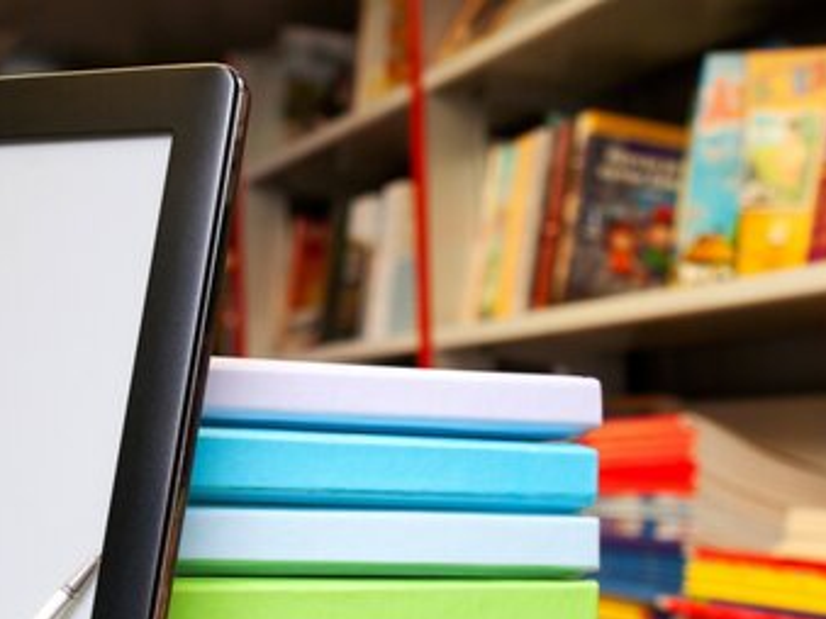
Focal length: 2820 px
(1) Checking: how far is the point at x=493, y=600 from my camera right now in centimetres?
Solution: 85.2
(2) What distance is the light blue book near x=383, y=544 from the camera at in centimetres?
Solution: 84.3
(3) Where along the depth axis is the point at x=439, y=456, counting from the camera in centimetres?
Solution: 85.0
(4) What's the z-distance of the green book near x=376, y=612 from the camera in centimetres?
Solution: 84.1
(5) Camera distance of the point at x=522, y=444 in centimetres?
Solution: 86.7
